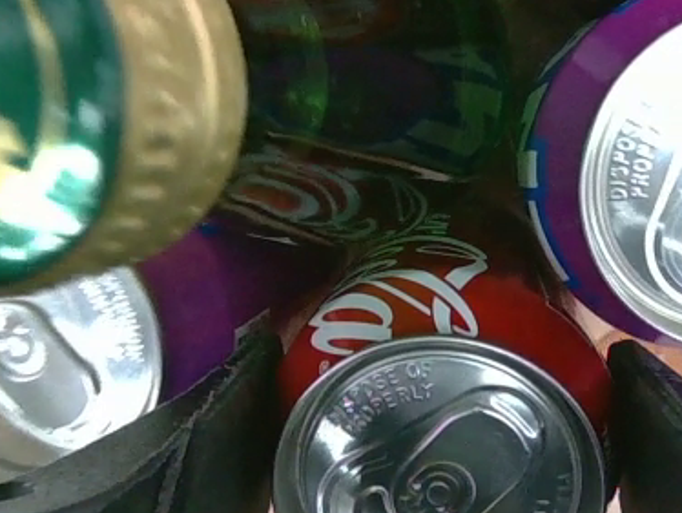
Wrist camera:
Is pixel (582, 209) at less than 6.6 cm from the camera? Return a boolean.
False

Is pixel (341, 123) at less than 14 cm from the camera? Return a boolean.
True

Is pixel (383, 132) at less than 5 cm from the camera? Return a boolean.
False

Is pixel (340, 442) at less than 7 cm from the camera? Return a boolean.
False

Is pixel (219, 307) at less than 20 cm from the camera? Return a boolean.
True

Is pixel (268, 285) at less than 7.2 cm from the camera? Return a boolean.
False

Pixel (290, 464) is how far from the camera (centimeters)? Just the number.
11.6

